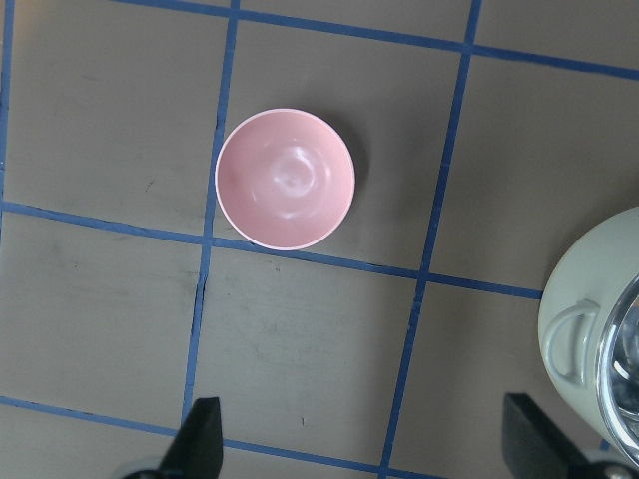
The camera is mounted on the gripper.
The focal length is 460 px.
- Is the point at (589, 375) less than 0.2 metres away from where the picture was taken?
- No
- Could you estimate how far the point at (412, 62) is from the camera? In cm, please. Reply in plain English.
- Along the camera's viewing axis, the point at (412, 62) is 46.7 centimetres out.
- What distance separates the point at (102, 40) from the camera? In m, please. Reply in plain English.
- The range from the camera to the point at (102, 40) is 0.480 metres.
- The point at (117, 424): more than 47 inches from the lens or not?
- No
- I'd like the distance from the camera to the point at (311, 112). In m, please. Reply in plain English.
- In camera coordinates, the point at (311, 112) has a depth of 0.480 metres.
